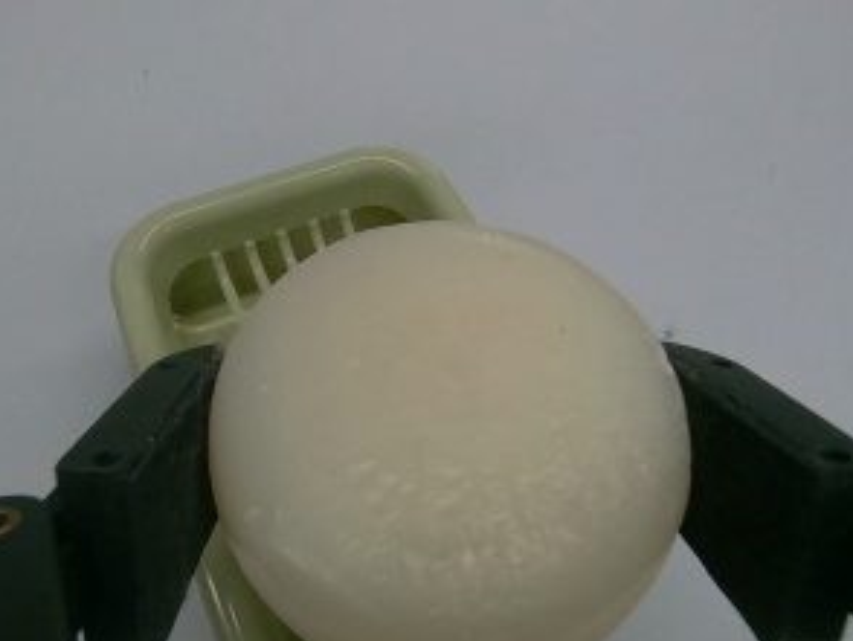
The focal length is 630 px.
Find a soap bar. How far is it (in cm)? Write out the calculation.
Pixel: (451, 424)
Edges: (210, 456), (689, 456)
Span in the image = 689 - 210 = 479 px
Actual span ≈ 6.0 cm
Depth = focal length * actual span / span in the image = 630 * 6.0 / 479 = 7.9 cm
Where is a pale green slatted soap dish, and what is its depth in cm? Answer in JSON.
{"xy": [207, 253], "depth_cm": 15.6}
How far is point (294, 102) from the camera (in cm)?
21.1
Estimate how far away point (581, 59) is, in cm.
22.6
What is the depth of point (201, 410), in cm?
8.4
